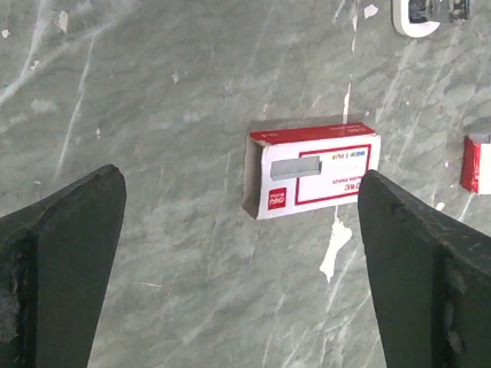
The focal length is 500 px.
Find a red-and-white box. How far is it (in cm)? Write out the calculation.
Location: (314, 169)
Endpoints: (308, 127), (315, 209)
Size in pixels = sqrt((315 - 308)**2 + (209 - 127)**2) = 82 px
Real size ~ 4.0 cm
Distance = focal length * real size / size in pixels = 500 * 4.0 / 82 = 24.4 cm
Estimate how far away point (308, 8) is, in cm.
23.1
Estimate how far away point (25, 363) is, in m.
0.087
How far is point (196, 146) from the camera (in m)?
0.221
